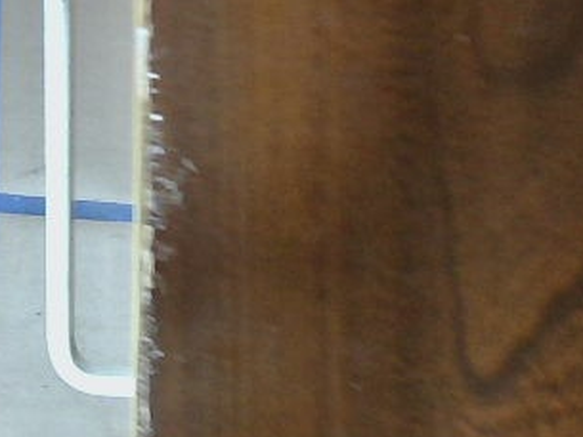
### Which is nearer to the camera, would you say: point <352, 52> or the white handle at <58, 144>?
Point <352, 52>.

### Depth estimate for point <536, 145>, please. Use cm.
25.9 cm.

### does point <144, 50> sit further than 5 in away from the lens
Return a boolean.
True

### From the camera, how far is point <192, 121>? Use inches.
9.7 in.

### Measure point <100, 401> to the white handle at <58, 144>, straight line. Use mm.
141 mm.

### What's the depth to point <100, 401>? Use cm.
46.9 cm.

